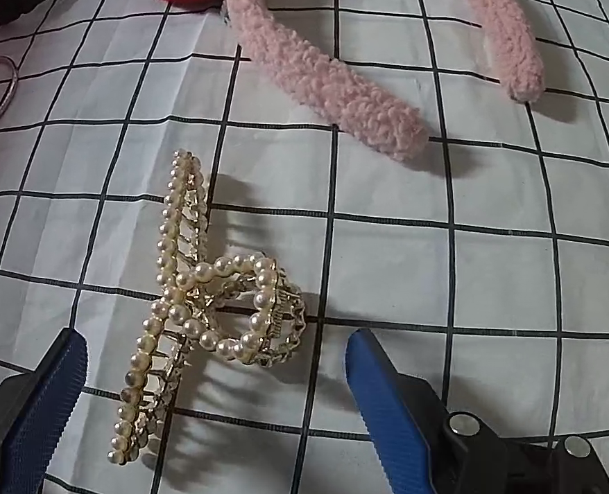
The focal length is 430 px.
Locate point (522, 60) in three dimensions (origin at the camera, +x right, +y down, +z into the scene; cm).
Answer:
(10.3, -8.1, 16.3)

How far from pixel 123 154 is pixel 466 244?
14.6 cm

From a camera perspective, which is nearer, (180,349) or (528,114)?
(180,349)

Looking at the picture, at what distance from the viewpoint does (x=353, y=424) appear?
0.14 m

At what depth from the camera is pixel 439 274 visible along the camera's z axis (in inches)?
5.98

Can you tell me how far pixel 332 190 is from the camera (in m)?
0.16

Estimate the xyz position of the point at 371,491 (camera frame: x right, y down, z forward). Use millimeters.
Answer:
(26, 82, 127)

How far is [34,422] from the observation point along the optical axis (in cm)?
7.0

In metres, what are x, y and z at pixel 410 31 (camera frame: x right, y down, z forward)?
(0.058, -0.106, 0.192)

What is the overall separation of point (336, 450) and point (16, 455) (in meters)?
0.10

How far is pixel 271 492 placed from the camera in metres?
0.13

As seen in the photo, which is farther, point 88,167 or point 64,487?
point 88,167

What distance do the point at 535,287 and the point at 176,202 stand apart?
0.14m

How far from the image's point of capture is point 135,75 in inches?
7.35

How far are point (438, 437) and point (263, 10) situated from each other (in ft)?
0.56

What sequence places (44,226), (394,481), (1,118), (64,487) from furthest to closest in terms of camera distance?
(1,118) → (44,226) → (64,487) → (394,481)

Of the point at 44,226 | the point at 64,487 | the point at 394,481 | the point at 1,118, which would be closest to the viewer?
the point at 394,481

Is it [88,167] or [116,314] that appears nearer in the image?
[116,314]

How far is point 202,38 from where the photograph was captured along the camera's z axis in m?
0.19

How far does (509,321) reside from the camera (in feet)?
0.48

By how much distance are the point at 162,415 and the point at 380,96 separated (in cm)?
13.8

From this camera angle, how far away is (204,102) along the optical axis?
0.18 metres

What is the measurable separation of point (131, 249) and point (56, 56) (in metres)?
0.14
